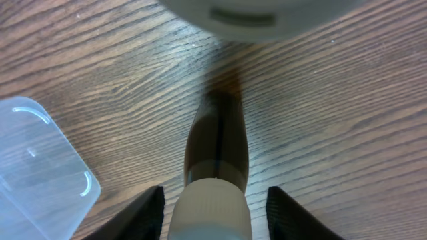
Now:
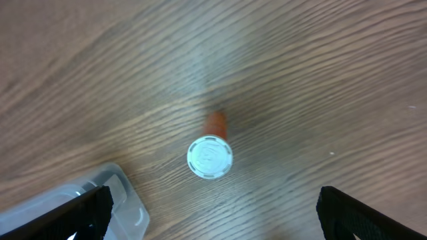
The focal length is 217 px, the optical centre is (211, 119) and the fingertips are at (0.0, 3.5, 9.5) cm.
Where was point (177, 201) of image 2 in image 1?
[159, 150]
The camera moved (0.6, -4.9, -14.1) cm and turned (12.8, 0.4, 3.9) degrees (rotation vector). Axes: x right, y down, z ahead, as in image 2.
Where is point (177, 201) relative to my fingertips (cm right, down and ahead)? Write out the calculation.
Same point in image 1: (159, 150)
Lens distortion: small
Corrected for the turn = (159, 150) rotated by (-12.8, -0.4, -3.9) degrees = (158, 206)
Shift in x = 158 − 177 = -19 px
Pixels from centre = 158 − 211 = -53 px
Depth = (focal length × move right − pixels from centre × move ahead) ÷ shift = (217 × 0.6 − (-53) × (-14.1)) ÷ (-19) = (130.2 − 747.3) ÷ (-19) = -617.1 ÷ (-19) = 32.5 cm
Right of the camera = (x − centre x) × depth ÷ focal length = (177 − 211) × 32.5 ÷ 217 = -5.1 cm
Down from the camera = (y − centre y) × depth ÷ focal length = (201 − 119) × 32.5 ÷ 217 = 12.3 cm
From the fingertips = (right, down, depth) − fingertips = (-5.1, 12.3, 32.5) − (0.0, 3.5, 9.5) = (-5.1, 8.8, 23.0) cm
Would closing now pinch that exact spot? no
